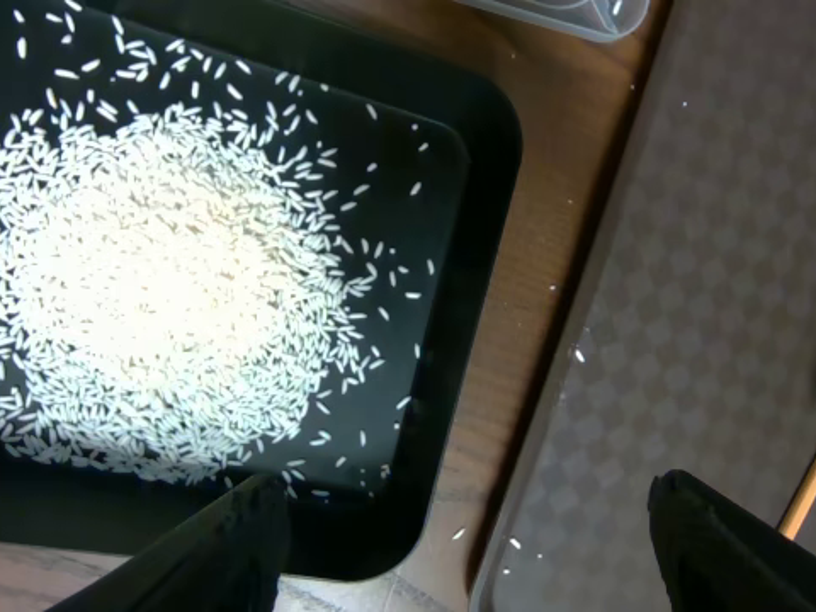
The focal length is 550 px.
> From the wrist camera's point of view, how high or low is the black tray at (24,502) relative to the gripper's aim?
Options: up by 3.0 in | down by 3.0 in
down by 3.0 in
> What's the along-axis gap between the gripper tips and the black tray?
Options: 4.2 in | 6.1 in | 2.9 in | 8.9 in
2.9 in
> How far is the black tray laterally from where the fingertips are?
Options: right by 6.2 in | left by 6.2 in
left by 6.2 in
